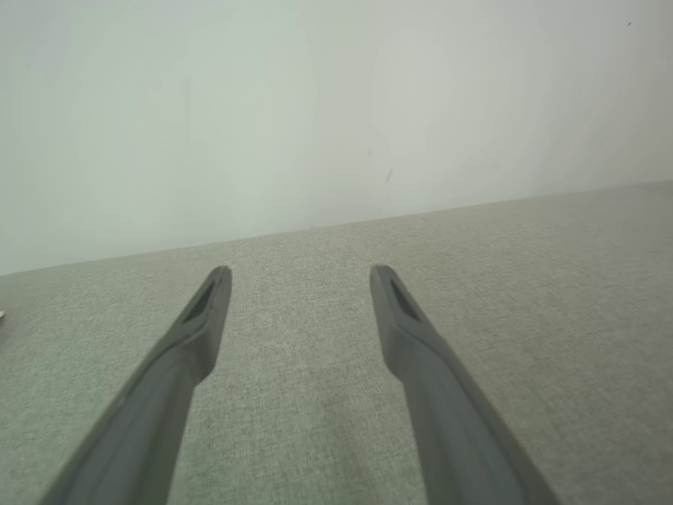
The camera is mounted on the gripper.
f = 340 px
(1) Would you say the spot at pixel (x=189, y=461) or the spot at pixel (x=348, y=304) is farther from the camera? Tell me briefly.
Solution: I think the spot at pixel (x=348, y=304).
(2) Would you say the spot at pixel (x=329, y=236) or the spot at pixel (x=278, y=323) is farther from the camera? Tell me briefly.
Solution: I think the spot at pixel (x=329, y=236).
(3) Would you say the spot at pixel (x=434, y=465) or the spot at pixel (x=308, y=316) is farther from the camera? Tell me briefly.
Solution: I think the spot at pixel (x=308, y=316).
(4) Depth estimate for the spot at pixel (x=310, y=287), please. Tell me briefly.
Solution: About 235mm.
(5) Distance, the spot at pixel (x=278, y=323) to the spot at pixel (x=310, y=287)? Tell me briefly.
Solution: Somewhere around 43mm.
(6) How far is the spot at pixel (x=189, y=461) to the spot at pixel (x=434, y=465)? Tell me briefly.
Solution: They're about 108mm apart.
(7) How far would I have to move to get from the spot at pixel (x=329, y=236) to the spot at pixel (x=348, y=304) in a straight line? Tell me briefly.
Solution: Somewhere around 114mm.
